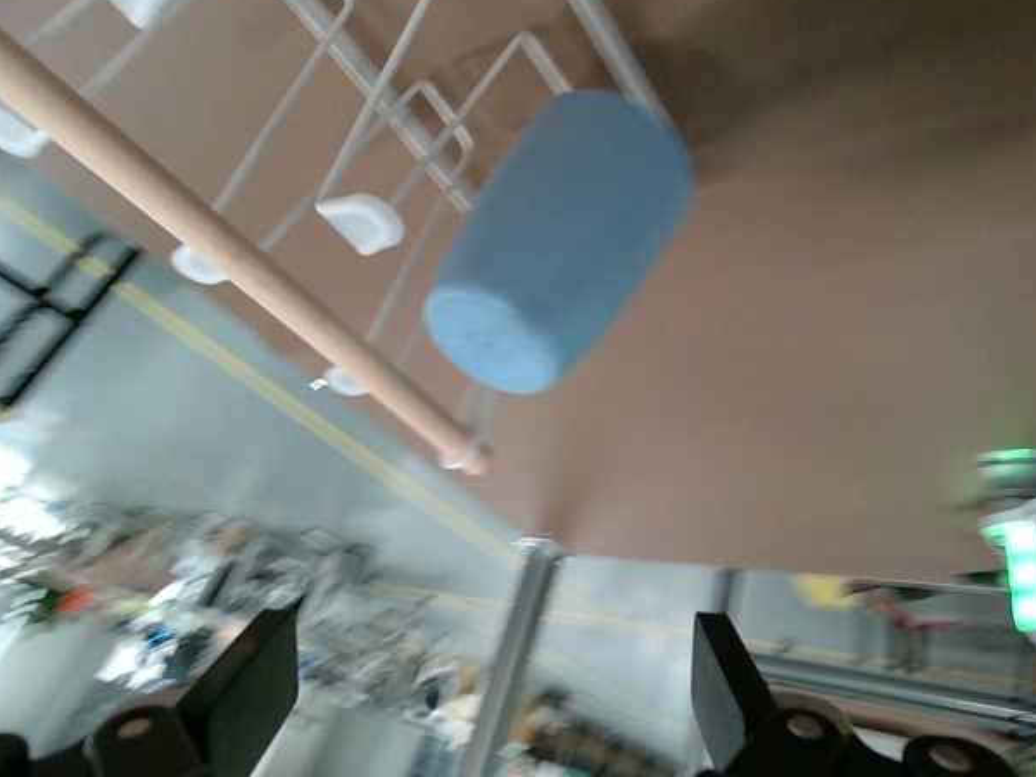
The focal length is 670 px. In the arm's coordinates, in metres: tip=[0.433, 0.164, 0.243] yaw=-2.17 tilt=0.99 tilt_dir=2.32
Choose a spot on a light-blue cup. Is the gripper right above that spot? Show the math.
Light-blue cup: pixel (587, 199)
Where the gripper would land: (625, 234)
Error right in the picture ~ -0.014 m
Error up in the picture ~ 0.008 m
Picture right, in the arm's axes = (cos(yaw), sin(yaw)) = (cos(-2.17), sin(-2.17)) = (-0.564, -0.826)
Picture up, in the arm's axes = (-sin(yaw), cos(yaw)) = (0.826, -0.564)
Move = error right * picture right + error up * picture up = -0.014 * (-0.564, -0.826) + 0.008 * (0.826, -0.564) = (0.015, 0.007) m
Goal = tip + move = (0.433, 0.164) + (0.015, 0.007) = (0.448, 0.171) m
Distance to move = sqrt(0.015**2 + 0.007**2) = 0.017 m
Lined up (within 0.02 m)? 0.017 < 0.02, so yes
